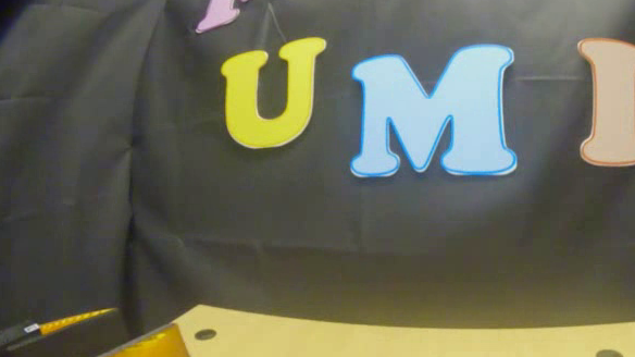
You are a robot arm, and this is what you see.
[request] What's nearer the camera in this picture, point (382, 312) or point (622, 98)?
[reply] point (622, 98)
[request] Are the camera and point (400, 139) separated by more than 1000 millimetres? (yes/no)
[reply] no
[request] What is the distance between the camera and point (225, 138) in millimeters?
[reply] roughly 950 millimetres
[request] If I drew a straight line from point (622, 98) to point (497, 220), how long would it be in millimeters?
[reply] roughly 421 millimetres
